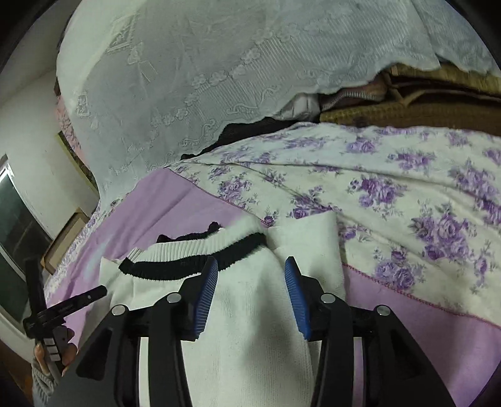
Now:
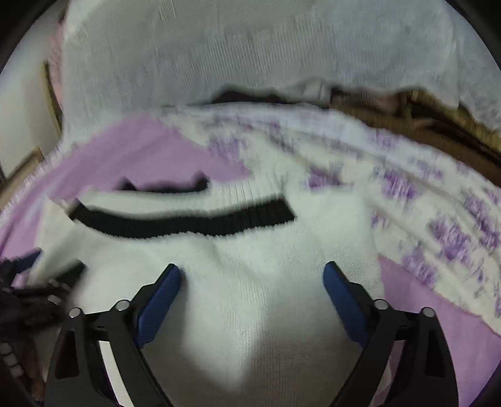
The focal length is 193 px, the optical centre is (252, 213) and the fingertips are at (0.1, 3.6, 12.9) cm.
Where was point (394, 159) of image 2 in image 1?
[370, 166]
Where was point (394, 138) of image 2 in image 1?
[374, 138]
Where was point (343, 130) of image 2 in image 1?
[323, 149]
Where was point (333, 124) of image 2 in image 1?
[316, 145]
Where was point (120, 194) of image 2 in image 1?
[154, 246]
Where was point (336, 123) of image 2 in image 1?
[318, 142]
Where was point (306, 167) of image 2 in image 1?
[292, 198]
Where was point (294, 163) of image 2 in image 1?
[282, 197]
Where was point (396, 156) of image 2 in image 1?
[374, 160]
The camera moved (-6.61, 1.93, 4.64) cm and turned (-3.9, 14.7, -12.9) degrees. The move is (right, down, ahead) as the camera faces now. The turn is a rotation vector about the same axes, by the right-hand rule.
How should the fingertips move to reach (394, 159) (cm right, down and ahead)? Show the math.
Same point in image 1: (370, 166)
Lens distortion: too large to triangulate
Depth ~ 17.2 cm
Right of the camera ~ 16.4 cm
Down from the camera ~ -6.2 cm
From the fingertips = (right, down, depth) - fingertips = (16.4, -6.2, 17.2) - (0.1, 3.6, 12.9) = (16.3, -9.8, 4.3) cm
Between the fingers? no
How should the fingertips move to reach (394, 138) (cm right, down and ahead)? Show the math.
Same point in image 1: (374, 138)
Lens distortion: too large to triangulate
Depth ~ 20.4 cm
Right of the camera ~ 20.3 cm
Down from the camera ~ -10.7 cm
From the fingertips = (right, down, depth) - fingertips = (20.3, -10.7, 20.4) - (0.1, 3.6, 12.9) = (20.2, -14.3, 7.5) cm
Between the fingers? no
